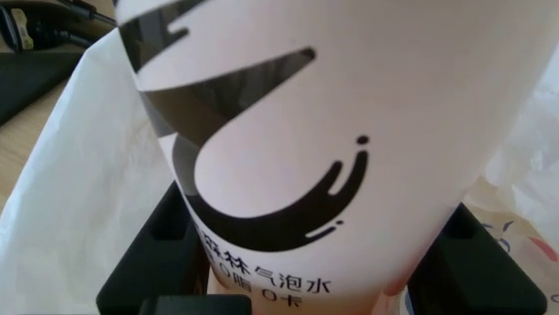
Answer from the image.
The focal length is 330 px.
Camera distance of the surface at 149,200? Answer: around 168 millimeters
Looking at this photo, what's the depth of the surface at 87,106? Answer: around 132 millimeters
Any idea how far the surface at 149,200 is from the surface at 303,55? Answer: around 148 millimeters
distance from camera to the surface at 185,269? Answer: around 73 millimeters
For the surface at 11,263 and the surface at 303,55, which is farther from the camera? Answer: the surface at 11,263
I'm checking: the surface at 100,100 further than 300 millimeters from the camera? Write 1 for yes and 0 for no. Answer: 0
